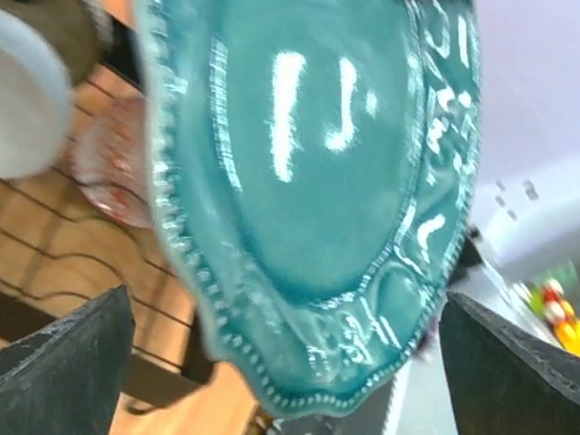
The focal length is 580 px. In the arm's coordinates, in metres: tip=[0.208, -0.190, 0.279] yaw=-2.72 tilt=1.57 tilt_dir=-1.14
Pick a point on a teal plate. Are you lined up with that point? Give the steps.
Teal plate: pixel (314, 85)
Going straight down, the gripper lands at: (261, 313)
Gap right in the picture ≈ 0.005 m
Gap up in the picture ≈ 0.083 m
Picture right, in the arm's axes = (cos(yaw), sin(yaw)) = (cos(-2.72), sin(-2.72)) = (-0.912, -0.409)
Picture up, in the arm's axes = (-sin(yaw), cos(yaw)) = (0.409, -0.912)
Move = gap right * picture right + gap up * picture up = 0.005 * (-0.912, -0.409) + 0.083 * (0.409, -0.912) = (0.029, -0.078) m
Goal = tip + move = (0.208, -0.190) + (0.029, -0.078) = (0.237, -0.268) m
Length of the move = sqrt(0.029^2 + (-0.078)^2) = 0.083 m
Lined up (within 0.02 m)? 0.083 >= 0.02, so no
